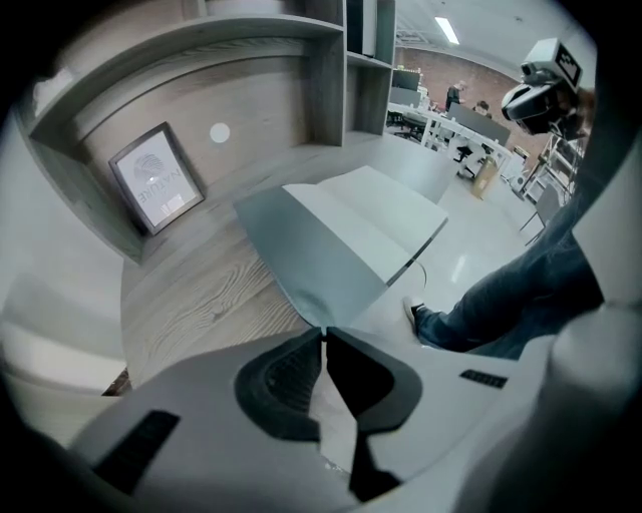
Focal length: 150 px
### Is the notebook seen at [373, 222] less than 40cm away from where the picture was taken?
yes

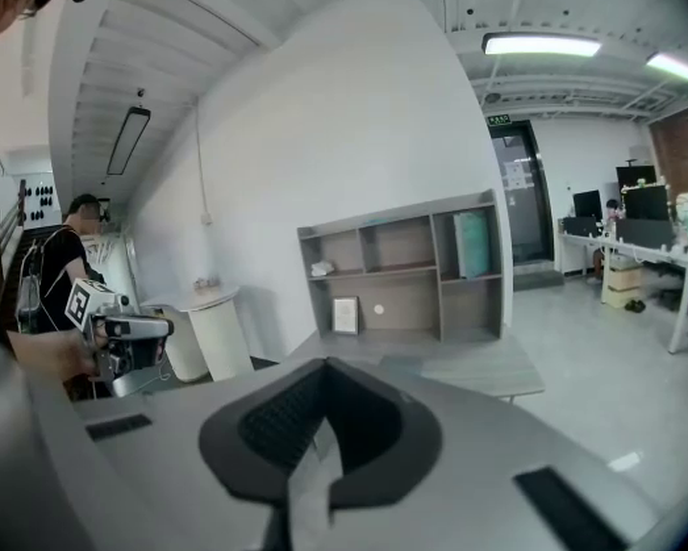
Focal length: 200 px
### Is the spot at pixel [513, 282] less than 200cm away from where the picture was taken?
yes

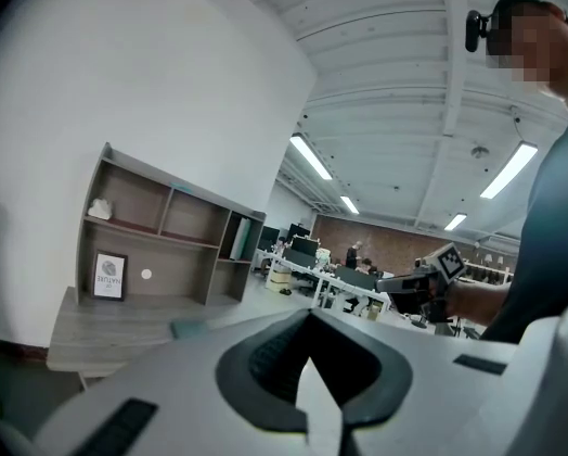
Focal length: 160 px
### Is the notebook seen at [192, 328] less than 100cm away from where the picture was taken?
yes

